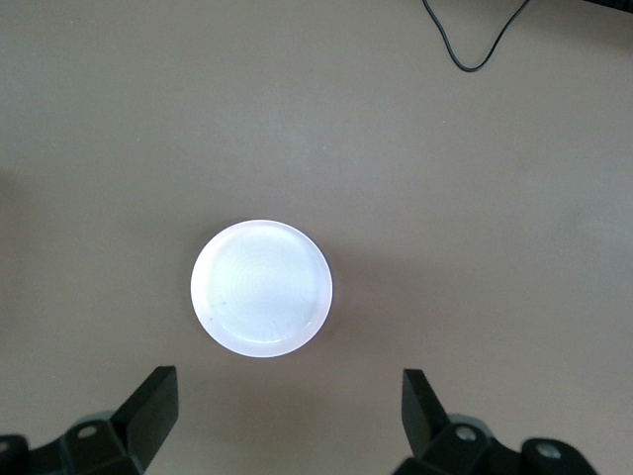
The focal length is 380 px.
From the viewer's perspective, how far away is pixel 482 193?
511mm

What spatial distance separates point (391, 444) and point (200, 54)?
0.594 meters

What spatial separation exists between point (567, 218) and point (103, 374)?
2.218ft

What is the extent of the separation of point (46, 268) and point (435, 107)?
561 millimetres

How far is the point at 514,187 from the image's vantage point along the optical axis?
51.0cm

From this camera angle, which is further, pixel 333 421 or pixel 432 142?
pixel 333 421

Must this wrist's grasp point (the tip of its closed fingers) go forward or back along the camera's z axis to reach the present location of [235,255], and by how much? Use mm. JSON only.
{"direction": "forward", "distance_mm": 342}

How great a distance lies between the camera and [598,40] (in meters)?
0.490

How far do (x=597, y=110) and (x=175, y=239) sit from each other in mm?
586

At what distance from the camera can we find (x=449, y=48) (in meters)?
0.487

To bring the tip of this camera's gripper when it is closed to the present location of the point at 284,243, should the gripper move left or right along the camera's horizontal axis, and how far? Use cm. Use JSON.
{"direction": "left", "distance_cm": 3.5}

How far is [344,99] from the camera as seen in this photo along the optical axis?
0.493m

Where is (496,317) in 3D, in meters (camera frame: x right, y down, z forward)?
(0.247, 0.109, 0.531)

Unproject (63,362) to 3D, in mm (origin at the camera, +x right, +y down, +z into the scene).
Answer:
(-356, 172, 528)

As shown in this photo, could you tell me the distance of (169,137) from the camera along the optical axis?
495 millimetres

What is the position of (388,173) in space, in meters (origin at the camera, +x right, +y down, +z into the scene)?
(0.091, -0.086, 0.505)

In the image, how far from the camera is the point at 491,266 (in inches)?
20.58

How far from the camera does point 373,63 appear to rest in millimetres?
488

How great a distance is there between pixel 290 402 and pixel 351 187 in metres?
0.312

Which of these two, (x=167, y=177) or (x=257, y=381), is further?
(x=257, y=381)

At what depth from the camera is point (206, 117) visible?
1.615 ft

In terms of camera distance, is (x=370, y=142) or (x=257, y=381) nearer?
(x=370, y=142)

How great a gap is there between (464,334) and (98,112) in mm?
573

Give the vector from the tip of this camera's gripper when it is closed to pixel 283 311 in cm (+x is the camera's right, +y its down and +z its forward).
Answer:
(-3.7, 3.8, 35.4)

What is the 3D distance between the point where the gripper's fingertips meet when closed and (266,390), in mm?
409
